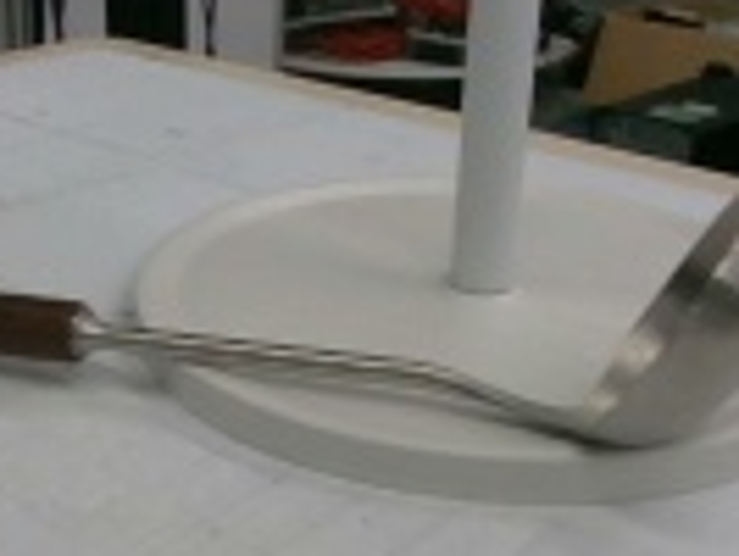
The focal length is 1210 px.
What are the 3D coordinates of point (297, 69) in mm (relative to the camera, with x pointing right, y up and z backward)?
(-184, 503, -3002)

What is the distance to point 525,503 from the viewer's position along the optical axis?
28.1 centimetres

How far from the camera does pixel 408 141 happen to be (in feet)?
1.842

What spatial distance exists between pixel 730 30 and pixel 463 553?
93.45 inches

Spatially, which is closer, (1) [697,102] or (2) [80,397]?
(2) [80,397]

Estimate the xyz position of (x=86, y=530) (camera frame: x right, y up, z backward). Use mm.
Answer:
(-63, -56, -260)

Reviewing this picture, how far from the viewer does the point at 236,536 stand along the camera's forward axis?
0.856 feet

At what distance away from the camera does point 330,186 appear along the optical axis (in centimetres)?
45.8

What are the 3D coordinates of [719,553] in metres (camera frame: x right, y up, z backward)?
(0.075, -0.060, -0.267)

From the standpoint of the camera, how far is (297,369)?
314 millimetres

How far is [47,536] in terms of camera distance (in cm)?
25.6

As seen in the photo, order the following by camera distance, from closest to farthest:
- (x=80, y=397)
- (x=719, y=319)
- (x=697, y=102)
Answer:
(x=719, y=319)
(x=80, y=397)
(x=697, y=102)

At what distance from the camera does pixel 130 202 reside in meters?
0.466

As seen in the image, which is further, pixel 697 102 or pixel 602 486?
pixel 697 102

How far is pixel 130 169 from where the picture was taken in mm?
505

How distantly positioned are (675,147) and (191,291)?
1505 mm

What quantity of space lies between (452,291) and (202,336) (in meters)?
0.080

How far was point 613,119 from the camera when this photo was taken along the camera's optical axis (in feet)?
5.935

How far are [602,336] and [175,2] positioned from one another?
131.6 cm

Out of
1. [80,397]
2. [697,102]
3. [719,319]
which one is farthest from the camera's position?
[697,102]

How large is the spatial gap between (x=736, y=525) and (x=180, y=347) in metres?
0.144

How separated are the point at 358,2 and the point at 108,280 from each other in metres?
2.782
